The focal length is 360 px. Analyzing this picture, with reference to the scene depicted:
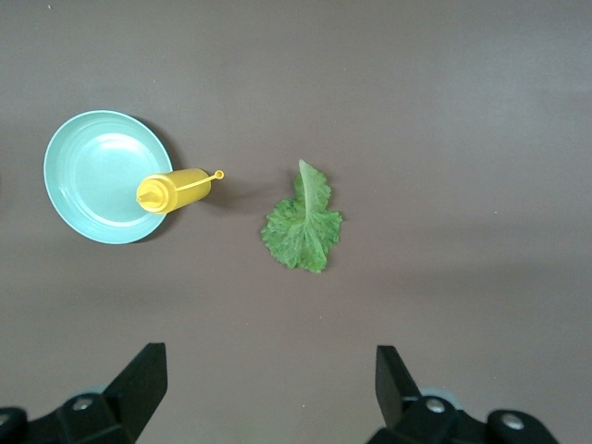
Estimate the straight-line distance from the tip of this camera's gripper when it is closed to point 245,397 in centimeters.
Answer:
53.1

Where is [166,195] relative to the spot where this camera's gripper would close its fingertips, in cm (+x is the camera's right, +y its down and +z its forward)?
(-13.9, -9.1, 24.0)

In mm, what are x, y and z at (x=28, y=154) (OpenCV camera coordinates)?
(-422, -108, 554)

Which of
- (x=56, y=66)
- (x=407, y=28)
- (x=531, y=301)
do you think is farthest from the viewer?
(x=531, y=301)

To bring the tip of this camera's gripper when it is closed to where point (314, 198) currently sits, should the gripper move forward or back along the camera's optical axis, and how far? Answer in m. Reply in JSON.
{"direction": "forward", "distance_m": 0.363}

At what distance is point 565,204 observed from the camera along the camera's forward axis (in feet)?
1.749

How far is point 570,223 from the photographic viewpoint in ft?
1.766

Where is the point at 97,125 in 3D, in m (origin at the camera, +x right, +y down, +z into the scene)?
(-0.297, -0.145, 0.525)

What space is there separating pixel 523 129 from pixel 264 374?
56.2cm

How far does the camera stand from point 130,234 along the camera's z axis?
553 millimetres

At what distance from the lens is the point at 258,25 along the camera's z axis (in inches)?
19.73

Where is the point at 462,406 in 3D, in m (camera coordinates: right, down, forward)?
(0.284, 0.315, 0.611)

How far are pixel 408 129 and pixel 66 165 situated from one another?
516 millimetres

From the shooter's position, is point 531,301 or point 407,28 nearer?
point 407,28

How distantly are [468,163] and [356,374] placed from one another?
386 millimetres

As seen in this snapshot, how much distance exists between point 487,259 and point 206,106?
48.9 centimetres

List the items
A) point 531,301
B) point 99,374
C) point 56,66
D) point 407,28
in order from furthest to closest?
point 99,374, point 531,301, point 56,66, point 407,28

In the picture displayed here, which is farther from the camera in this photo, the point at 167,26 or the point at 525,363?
the point at 525,363

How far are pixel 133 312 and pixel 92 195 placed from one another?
0.204m

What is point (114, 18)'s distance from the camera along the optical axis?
50.8cm

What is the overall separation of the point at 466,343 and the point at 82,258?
2.129ft

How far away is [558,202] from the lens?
0.533 meters

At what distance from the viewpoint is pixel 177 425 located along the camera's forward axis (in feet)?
2.122

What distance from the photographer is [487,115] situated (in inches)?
20.15

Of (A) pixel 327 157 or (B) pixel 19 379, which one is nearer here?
(A) pixel 327 157

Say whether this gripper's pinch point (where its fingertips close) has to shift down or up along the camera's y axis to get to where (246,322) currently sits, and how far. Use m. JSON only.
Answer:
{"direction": "down", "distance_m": 0.105}

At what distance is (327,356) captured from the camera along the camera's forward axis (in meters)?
0.603
